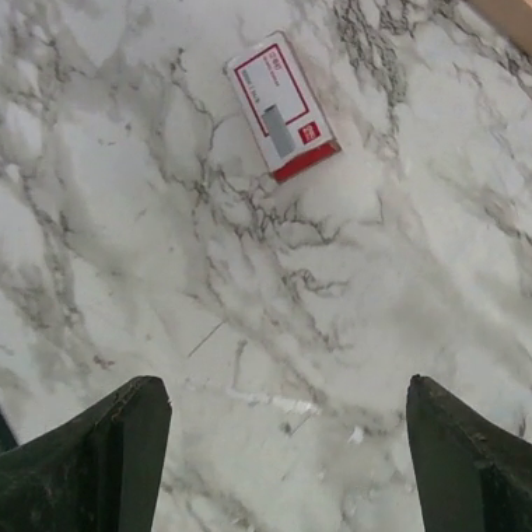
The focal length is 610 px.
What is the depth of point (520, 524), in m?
0.070
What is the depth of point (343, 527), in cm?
30.3
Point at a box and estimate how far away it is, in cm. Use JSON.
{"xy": [282, 105], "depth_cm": 31.2}
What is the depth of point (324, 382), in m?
0.311
